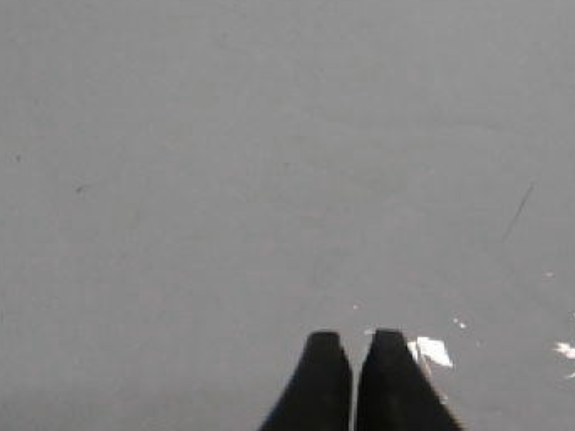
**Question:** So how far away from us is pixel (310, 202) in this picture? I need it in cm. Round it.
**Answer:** Its depth is about 21 centimeters.

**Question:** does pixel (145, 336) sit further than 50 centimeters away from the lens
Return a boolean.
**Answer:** False

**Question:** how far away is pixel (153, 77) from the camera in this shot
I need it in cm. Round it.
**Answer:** 22 centimeters, roughly.

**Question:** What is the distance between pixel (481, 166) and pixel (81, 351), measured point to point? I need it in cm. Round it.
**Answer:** Straight line: 11 centimeters.

